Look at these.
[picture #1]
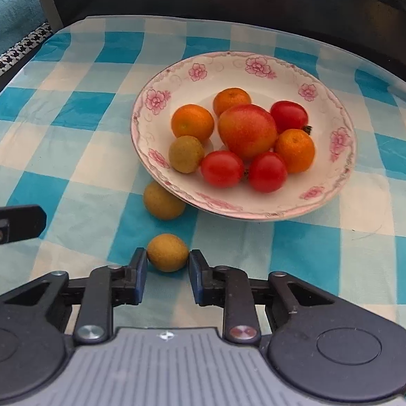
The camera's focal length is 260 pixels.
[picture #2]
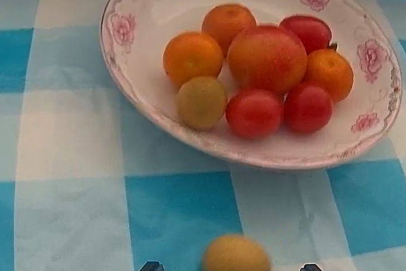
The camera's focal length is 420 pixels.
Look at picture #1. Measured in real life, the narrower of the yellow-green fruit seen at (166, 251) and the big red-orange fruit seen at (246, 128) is the yellow-green fruit.
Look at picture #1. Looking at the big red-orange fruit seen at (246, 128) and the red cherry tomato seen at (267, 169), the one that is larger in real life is the big red-orange fruit.
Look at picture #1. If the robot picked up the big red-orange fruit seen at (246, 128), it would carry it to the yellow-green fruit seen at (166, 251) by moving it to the left in the frame.
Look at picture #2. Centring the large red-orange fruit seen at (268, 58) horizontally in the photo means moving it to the left.
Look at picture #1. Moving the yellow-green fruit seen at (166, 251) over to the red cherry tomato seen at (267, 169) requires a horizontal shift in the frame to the right.
